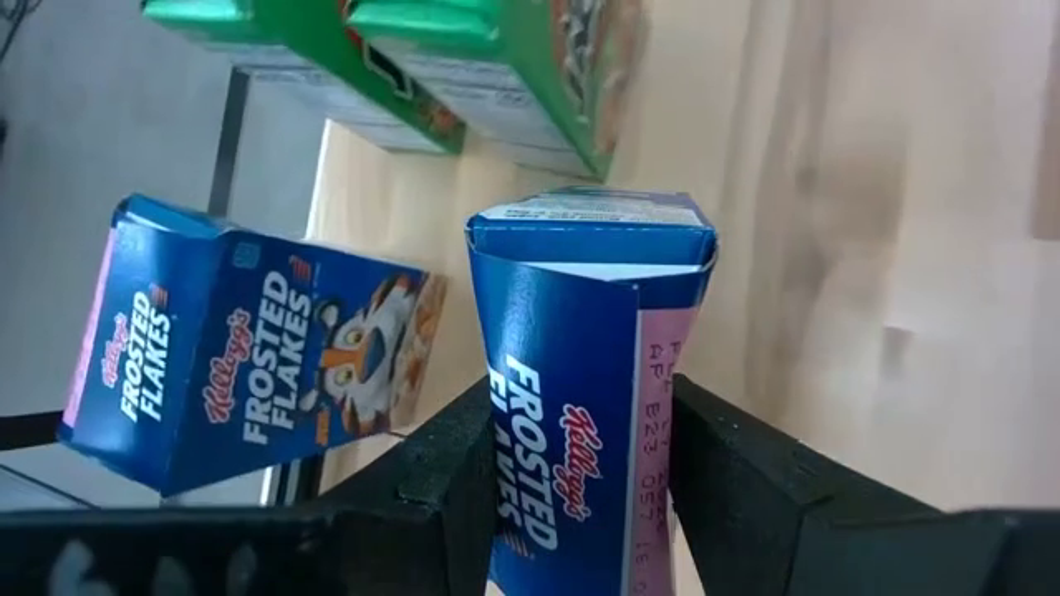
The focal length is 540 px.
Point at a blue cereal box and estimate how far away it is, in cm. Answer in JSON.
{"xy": [259, 333], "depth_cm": 15.3}
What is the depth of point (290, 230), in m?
1.42
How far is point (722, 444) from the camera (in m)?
0.07
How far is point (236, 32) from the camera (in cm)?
14.6
